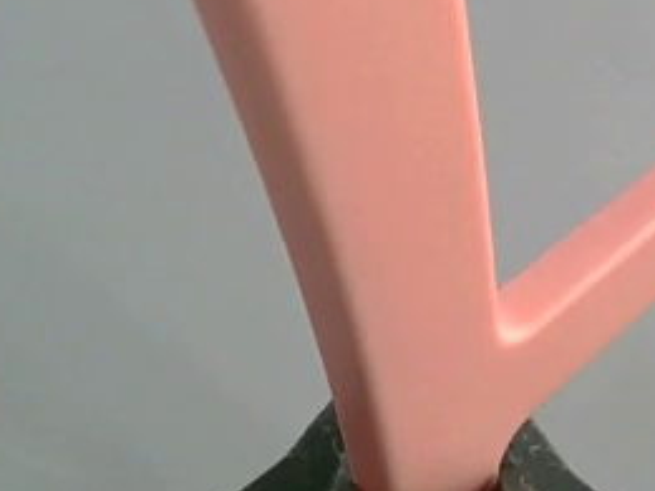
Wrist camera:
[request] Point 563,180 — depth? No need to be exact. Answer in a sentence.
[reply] The depth is 23 inches.
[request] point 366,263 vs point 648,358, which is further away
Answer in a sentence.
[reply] It's point 648,358.
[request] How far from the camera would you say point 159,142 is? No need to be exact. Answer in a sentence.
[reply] The depth is 25 inches.
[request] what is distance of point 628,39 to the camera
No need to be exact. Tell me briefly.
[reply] Depth: 22 inches.
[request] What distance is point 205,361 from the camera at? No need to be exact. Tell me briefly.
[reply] About 26 inches.
